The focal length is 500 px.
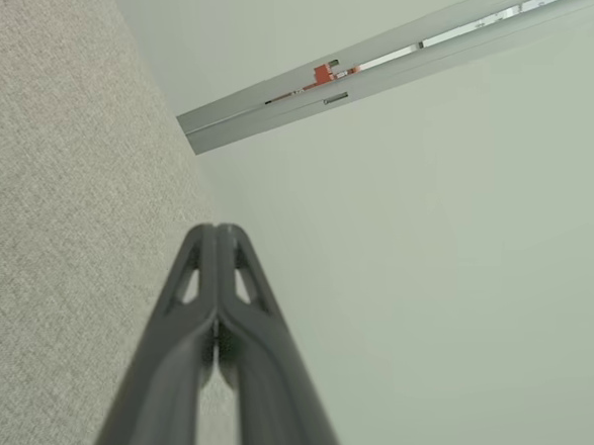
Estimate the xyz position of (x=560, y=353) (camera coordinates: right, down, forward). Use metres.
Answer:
(0.476, 0.240, 1.005)

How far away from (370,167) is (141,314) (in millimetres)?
579

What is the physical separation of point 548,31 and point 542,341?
562mm

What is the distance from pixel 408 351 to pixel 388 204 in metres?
0.335

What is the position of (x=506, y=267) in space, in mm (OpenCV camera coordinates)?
(342, 74, 898)

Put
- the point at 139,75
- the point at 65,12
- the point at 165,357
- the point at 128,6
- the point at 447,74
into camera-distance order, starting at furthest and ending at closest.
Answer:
1. the point at 447,74
2. the point at 128,6
3. the point at 139,75
4. the point at 65,12
5. the point at 165,357

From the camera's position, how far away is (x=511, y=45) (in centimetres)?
69.9

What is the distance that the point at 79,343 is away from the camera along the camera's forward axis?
214 millimetres

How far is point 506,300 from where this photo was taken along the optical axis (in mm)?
937

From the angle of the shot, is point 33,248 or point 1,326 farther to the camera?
point 33,248

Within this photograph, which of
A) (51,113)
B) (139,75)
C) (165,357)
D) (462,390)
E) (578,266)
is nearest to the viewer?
(165,357)

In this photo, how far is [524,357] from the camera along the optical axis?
1013 millimetres

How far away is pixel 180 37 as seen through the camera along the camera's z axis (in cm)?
67.9

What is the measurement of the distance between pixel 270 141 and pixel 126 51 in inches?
16.55

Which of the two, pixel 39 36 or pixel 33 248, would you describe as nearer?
pixel 33 248

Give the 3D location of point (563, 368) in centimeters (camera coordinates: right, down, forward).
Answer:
(49.2, 27.4, 102.8)

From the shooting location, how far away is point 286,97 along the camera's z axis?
732 millimetres

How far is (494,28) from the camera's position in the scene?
68.8 cm

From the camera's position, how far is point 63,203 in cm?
22.7

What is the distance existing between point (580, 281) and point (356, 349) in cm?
39.3

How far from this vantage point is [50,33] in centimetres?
25.8

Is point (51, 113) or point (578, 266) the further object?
point (578, 266)

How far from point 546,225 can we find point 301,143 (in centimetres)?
40.9
